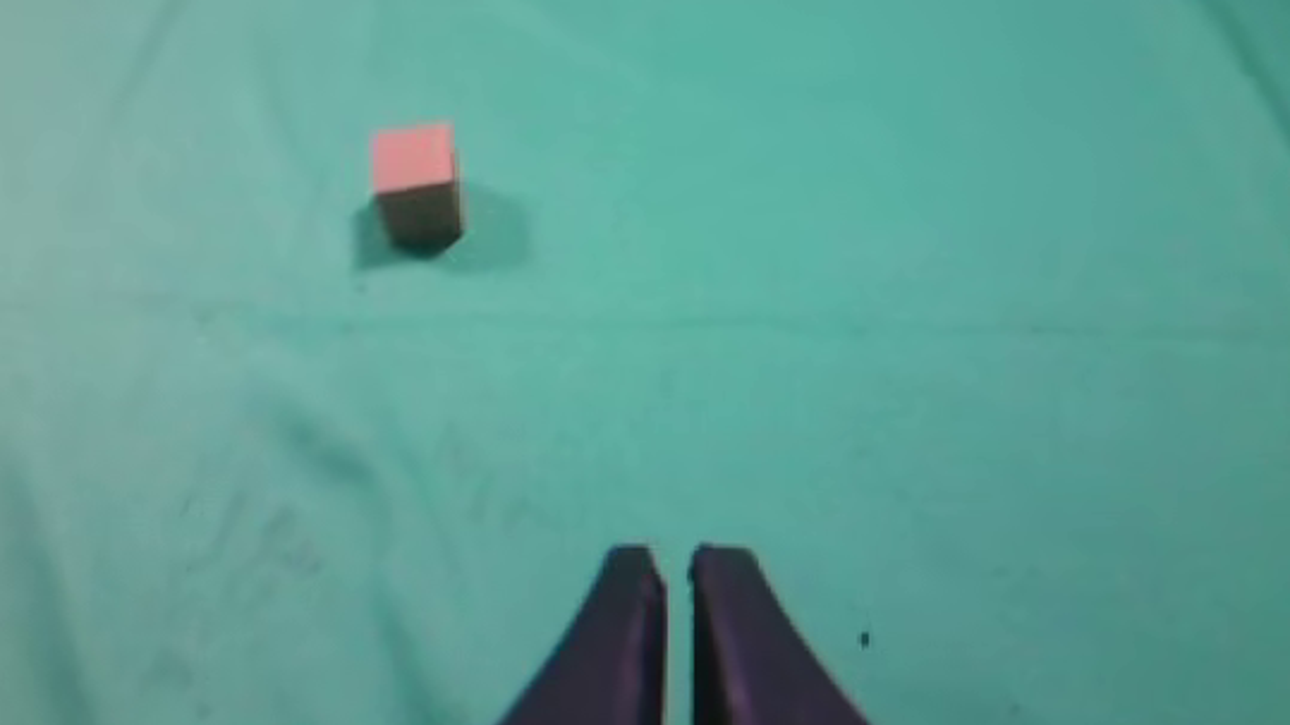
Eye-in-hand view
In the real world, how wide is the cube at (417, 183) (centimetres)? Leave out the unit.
3.4
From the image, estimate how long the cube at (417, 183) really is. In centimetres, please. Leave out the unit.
5.3
